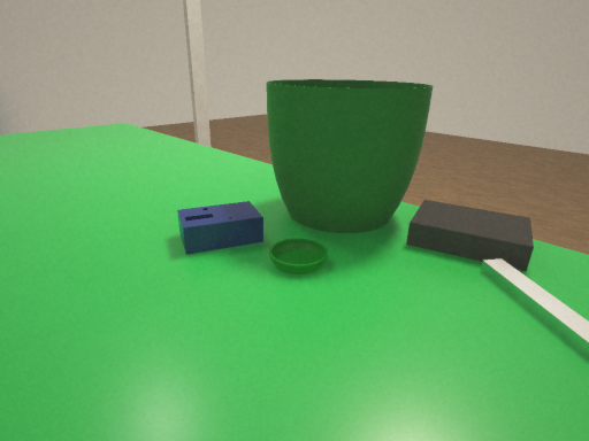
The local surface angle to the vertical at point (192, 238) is 0 degrees.
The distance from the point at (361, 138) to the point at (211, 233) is 0.20 metres.
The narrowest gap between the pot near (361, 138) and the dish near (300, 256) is 0.05 metres.
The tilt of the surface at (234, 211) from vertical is 90 degrees.
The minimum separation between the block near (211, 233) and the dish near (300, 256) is 0.03 metres.
